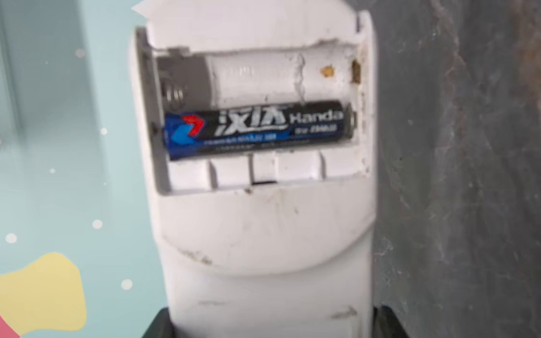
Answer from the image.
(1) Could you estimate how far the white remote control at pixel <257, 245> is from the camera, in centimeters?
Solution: 8.0 centimeters.
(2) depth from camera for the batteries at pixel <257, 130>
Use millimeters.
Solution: 76 millimeters.
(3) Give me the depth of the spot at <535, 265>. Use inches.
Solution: 4.7 inches.
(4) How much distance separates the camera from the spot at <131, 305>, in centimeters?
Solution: 46.9 centimeters.
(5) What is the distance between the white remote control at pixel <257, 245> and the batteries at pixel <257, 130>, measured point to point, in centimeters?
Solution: 2.6 centimeters.
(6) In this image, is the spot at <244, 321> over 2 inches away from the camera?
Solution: Yes.
